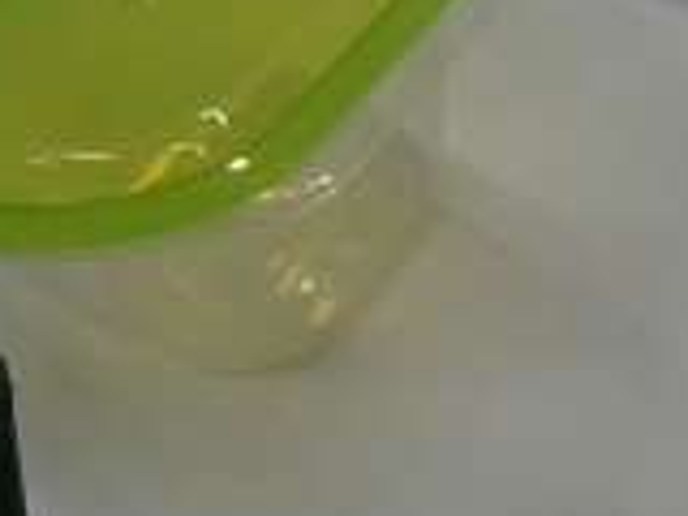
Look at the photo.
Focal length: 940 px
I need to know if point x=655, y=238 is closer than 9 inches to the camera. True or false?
True.

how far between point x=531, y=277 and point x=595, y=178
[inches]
Approx. 1.0 inches.

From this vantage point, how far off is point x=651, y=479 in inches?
Approx. 5.7 inches.

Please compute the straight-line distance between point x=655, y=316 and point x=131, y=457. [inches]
Approx. 3.9 inches.

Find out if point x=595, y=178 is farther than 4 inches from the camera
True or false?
True.

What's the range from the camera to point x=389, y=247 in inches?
Approx. 7.4 inches.

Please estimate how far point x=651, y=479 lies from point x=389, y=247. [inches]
Approx. 2.7 inches.

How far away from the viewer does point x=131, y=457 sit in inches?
Approx. 6.9 inches.

